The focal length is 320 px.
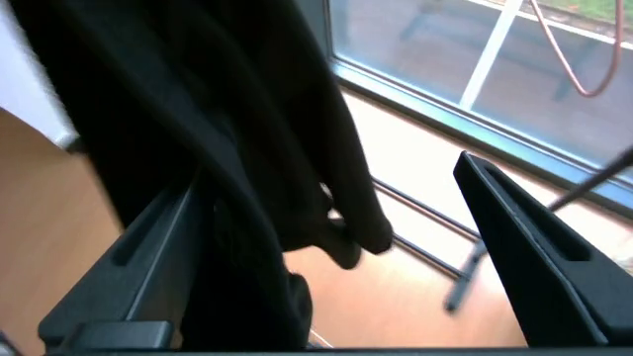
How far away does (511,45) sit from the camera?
1002 mm

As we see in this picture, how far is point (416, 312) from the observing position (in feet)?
3.55

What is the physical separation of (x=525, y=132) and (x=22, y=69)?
6.162 ft

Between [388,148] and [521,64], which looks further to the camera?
[388,148]

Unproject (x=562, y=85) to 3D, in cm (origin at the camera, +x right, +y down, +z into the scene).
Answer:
(79.5, -29.7, 100.9)

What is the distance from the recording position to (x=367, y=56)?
143.1cm

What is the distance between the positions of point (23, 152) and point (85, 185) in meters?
0.44

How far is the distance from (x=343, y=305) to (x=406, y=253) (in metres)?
0.29

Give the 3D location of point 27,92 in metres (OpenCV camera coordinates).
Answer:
(-1.057, -0.318, 1.168)

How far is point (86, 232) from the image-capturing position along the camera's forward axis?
1358 millimetres

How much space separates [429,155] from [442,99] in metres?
0.25

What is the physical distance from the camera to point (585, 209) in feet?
3.82

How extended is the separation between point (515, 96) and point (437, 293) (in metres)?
0.75

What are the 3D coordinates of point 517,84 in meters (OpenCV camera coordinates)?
(0.707, -0.326, 1.097)

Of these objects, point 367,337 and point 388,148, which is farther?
point 388,148

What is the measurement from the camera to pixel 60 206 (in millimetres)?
1425

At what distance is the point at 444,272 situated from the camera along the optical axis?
1123 millimetres

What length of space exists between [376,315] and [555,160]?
893mm

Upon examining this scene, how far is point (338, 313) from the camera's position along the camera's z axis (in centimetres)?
111.3

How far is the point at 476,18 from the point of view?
1.00 meters
